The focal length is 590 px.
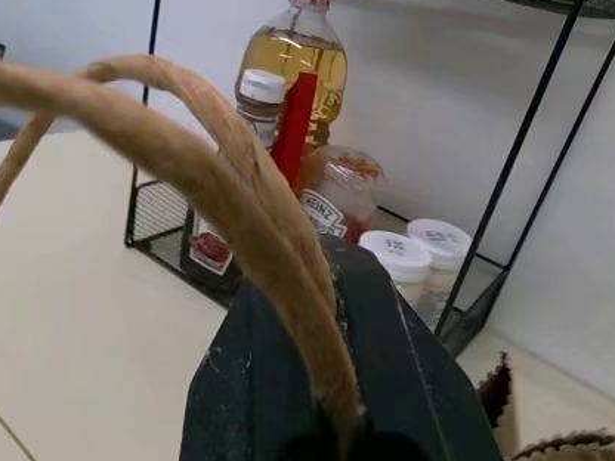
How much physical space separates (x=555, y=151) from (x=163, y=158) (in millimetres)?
495

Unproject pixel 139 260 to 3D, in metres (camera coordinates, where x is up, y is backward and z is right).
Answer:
(-0.027, -0.514, -0.151)

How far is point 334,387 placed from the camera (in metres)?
0.062

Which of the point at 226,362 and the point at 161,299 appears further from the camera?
the point at 161,299

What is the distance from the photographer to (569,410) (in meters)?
0.506

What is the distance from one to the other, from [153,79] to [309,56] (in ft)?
1.326

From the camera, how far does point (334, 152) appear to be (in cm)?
47.2

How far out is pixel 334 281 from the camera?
0.244ft

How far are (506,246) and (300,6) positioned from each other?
0.906ft

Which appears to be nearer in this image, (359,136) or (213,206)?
(213,206)

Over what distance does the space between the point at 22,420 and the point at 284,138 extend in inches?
10.80

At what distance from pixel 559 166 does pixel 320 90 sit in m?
0.206

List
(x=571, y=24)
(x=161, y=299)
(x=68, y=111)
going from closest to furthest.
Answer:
(x=68, y=111) < (x=571, y=24) < (x=161, y=299)

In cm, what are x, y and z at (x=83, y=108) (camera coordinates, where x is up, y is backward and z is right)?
(1.2, -5.4, -2.2)

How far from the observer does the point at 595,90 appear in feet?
1.549

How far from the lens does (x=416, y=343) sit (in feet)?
0.228

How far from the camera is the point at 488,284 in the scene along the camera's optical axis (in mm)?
555

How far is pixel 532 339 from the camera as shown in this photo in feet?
1.821

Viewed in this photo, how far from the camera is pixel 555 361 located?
0.549 meters

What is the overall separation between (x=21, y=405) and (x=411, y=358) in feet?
1.144

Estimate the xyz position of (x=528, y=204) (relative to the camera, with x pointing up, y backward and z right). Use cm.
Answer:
(2.3, -52.0, 18.8)

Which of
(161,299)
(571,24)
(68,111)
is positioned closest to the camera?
(68,111)
